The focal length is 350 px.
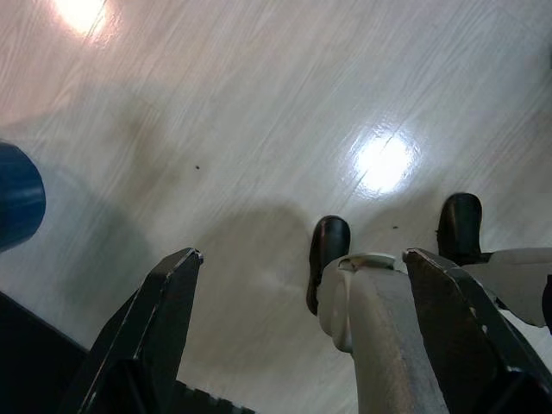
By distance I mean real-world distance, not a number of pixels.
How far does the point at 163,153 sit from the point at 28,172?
9.62 inches

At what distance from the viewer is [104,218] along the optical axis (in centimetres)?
67.3

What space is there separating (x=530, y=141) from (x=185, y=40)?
2.131 ft

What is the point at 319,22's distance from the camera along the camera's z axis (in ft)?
2.024

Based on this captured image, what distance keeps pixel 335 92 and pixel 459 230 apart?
33.3cm

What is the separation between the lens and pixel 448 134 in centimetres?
63.3

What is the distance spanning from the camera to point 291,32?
62.2 cm

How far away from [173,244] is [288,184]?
0.247 meters

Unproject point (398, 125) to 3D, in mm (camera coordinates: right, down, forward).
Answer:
(218, -143, 634)

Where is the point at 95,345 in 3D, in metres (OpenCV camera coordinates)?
(-0.036, 0.028, 0.069)

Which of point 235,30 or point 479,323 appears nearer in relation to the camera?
point 479,323

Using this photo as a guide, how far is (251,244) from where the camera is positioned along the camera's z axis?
669 millimetres

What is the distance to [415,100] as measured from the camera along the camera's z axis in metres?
0.623

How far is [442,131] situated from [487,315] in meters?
0.630

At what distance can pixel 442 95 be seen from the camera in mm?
617

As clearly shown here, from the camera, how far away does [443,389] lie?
8.4 centimetres

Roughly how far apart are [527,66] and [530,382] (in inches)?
27.90

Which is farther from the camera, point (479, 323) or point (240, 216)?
point (240, 216)

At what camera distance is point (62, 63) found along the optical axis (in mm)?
650

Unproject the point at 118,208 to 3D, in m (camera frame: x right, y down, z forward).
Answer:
(-0.305, 0.007, 0.670)
